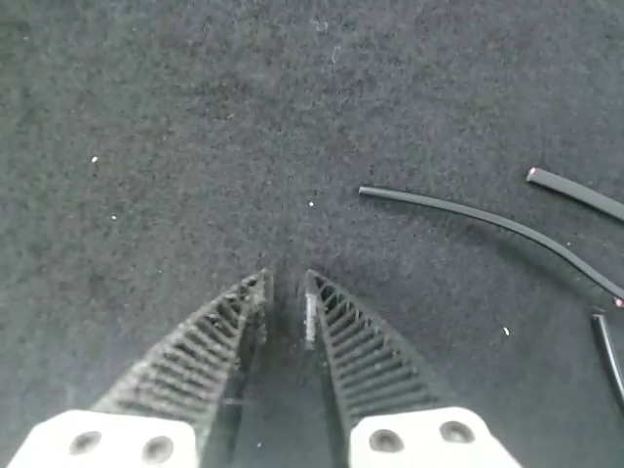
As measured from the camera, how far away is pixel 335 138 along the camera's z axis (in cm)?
14.0

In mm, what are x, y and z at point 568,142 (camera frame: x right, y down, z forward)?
(88, -29, 149)

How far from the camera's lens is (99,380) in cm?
12.7

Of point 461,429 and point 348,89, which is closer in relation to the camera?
point 461,429

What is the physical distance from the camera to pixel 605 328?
145mm

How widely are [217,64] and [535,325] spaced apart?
13.1 cm

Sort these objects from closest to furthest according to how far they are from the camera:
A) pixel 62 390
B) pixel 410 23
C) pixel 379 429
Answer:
pixel 379 429 < pixel 62 390 < pixel 410 23

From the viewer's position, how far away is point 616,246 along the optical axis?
5.87 inches

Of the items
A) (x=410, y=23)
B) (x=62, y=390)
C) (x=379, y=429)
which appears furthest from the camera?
(x=410, y=23)

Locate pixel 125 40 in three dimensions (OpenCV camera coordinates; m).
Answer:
(-0.054, -0.056, 0.133)

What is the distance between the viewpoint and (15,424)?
0.12 m

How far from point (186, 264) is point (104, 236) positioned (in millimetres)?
25

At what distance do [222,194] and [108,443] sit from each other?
0.250 ft

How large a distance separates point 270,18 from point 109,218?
7.9 cm

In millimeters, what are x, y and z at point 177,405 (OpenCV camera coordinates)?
(-25, 34, 85)

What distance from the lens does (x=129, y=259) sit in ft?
0.43

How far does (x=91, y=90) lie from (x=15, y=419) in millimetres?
96

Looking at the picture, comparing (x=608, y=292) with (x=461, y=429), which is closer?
(x=461, y=429)

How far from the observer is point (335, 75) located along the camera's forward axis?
14.1 centimetres

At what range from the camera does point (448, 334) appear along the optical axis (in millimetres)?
142

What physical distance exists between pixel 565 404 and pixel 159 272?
0.14m

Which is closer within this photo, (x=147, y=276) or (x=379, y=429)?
(x=379, y=429)

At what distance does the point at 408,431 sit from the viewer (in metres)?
0.08
